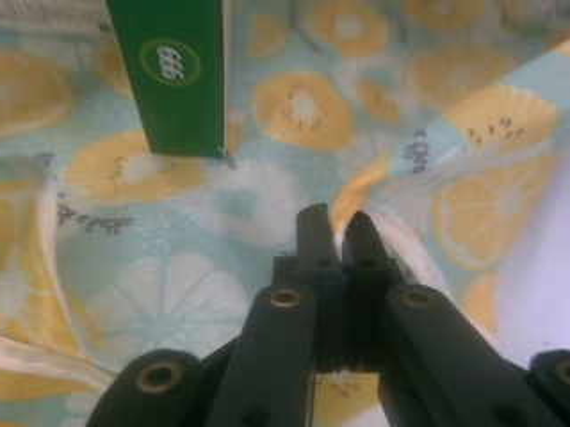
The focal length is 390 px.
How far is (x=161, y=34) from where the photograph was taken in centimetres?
10.9

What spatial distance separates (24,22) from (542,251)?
0.248 meters

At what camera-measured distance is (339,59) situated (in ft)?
0.639

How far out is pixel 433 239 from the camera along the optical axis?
153 millimetres

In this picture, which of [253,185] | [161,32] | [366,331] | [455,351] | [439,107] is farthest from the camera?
[439,107]

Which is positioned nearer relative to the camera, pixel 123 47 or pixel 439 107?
pixel 123 47

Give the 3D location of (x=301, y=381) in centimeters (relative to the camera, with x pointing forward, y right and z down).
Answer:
(5.3, 0.2, 2.3)

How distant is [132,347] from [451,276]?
115mm

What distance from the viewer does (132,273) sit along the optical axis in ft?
0.399

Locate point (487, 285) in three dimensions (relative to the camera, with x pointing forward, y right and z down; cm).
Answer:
(15.2, 8.1, 2.9)

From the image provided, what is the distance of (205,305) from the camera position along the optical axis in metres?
0.119

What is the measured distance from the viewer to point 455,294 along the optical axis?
0.471 ft

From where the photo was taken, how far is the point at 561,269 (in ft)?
0.568

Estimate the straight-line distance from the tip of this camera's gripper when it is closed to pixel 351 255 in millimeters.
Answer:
28

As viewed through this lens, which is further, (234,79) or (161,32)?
(234,79)

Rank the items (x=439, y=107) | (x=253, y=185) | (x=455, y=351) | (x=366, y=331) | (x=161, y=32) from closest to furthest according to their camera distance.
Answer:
(x=455, y=351)
(x=366, y=331)
(x=161, y=32)
(x=253, y=185)
(x=439, y=107)

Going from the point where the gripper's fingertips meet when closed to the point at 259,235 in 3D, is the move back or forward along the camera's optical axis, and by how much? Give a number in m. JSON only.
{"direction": "forward", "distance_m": 0.027}

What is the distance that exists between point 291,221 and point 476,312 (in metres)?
0.077

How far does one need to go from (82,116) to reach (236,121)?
0.062 meters

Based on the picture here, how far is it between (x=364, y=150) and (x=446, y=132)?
0.063m

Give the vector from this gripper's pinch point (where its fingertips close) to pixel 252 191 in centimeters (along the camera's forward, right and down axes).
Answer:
(4.0, -2.5, -1.6)

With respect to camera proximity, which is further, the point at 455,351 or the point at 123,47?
the point at 123,47

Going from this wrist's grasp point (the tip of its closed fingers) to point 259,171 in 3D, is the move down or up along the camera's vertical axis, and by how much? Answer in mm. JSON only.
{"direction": "up", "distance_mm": 25}

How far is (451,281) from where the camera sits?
14.7 centimetres

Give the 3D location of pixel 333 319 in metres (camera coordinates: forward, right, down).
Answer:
(0.080, 0.010, 0.022)

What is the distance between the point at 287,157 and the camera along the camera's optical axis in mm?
165
